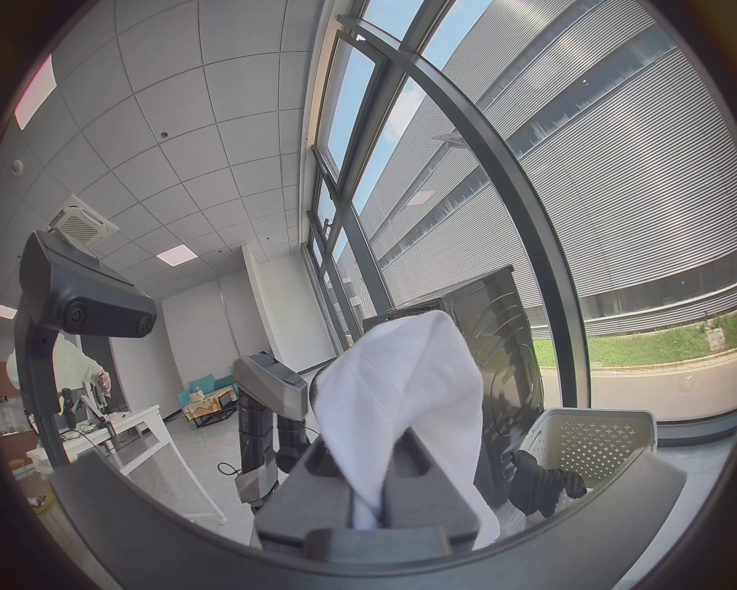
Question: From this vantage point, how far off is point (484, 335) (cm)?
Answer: Approx. 49.8 cm

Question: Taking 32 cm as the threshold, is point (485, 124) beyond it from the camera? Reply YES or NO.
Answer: YES

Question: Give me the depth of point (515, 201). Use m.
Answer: Approx. 0.529 m

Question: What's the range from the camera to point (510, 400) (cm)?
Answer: Approx. 51.6 cm

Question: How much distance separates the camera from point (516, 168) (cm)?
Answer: Approx. 53.7 cm

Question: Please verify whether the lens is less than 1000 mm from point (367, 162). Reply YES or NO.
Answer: NO

